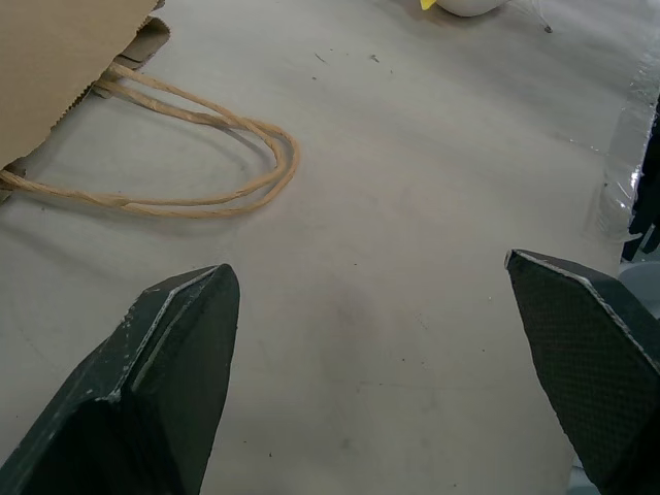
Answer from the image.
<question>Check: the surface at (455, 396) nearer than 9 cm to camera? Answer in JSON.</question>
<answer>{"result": false}</answer>
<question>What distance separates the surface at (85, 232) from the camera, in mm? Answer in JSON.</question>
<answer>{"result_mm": 130}</answer>
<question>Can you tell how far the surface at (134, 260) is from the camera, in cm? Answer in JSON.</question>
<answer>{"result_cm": 12.9}</answer>
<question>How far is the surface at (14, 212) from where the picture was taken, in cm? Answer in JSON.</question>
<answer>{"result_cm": 12.8}</answer>
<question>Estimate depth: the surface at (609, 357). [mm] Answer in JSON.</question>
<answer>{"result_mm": 64}</answer>
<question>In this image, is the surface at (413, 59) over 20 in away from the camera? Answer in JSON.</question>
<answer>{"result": false}</answer>
